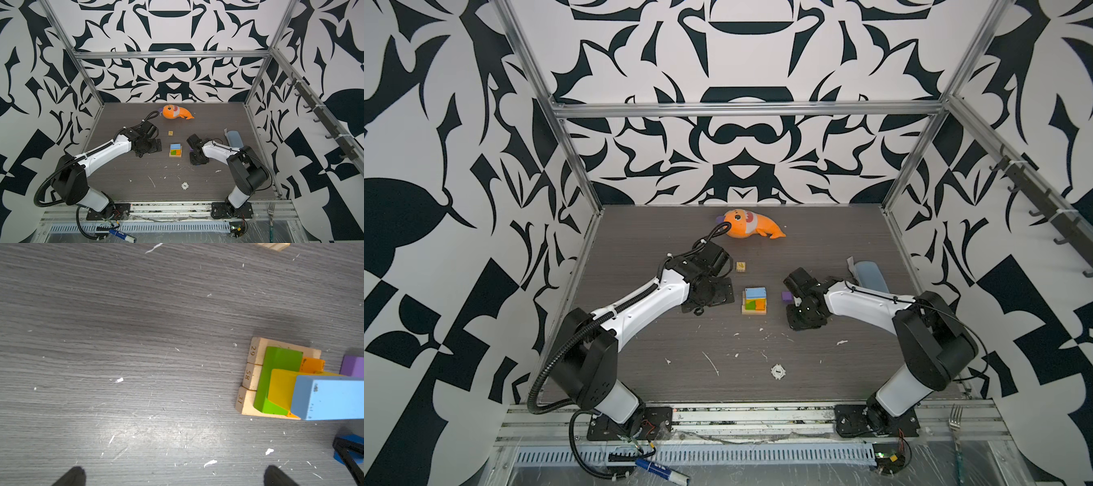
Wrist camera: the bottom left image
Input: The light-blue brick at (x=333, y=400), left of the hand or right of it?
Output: right
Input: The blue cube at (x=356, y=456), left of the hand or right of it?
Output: right
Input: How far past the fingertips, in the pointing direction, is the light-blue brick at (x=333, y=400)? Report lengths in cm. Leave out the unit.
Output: 4.8
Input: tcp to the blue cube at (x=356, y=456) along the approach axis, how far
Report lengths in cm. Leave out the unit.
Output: 9.6
